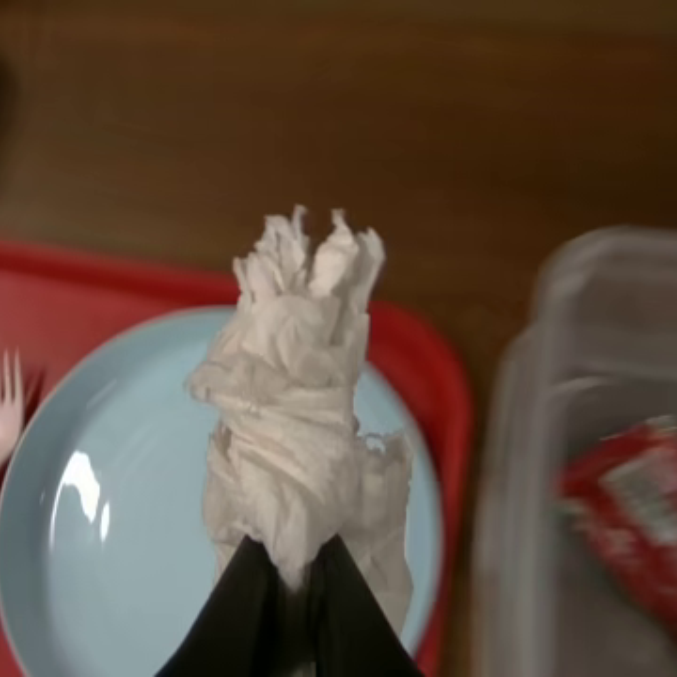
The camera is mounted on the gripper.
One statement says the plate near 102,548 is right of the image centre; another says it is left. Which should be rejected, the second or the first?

the first

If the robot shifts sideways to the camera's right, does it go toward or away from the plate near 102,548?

away from

